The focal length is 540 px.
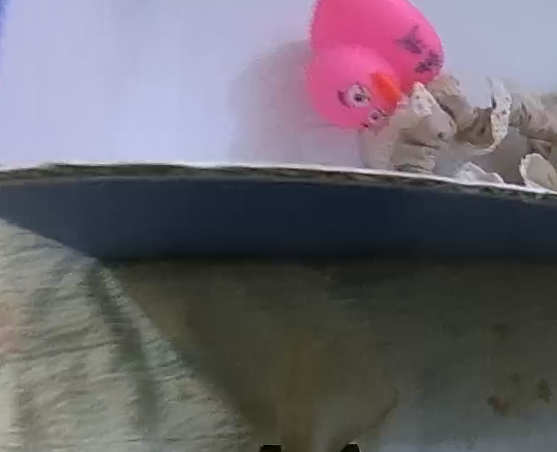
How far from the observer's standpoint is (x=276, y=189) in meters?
0.065

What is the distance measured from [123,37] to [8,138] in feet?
0.345

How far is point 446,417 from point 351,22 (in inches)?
4.88

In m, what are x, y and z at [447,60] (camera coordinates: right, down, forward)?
(0.064, -0.066, 0.194)

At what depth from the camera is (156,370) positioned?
151 mm

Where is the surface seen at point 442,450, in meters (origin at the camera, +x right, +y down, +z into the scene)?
(0.050, 0.068, 0.148)

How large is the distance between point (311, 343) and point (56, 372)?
0.078 meters

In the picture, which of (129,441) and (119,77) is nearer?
(129,441)

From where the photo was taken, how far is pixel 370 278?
16.9 cm

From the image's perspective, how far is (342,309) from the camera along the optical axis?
0.538 ft

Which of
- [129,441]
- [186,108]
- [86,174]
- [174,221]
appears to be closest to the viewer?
[86,174]

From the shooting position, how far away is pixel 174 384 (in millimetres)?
150

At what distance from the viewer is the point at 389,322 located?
163 millimetres

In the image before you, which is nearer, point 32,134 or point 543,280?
point 32,134

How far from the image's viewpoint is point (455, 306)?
16.7 centimetres

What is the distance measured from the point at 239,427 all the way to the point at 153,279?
2.06 inches

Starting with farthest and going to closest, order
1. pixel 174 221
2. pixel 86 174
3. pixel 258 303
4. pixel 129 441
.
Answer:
pixel 258 303 → pixel 129 441 → pixel 174 221 → pixel 86 174

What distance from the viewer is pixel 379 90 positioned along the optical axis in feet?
0.487

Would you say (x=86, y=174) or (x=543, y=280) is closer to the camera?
(x=86, y=174)

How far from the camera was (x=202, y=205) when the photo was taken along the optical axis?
0.252 feet

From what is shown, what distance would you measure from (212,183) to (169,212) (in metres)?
0.023

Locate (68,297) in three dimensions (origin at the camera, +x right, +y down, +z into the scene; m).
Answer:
(-0.065, 0.020, 0.156)
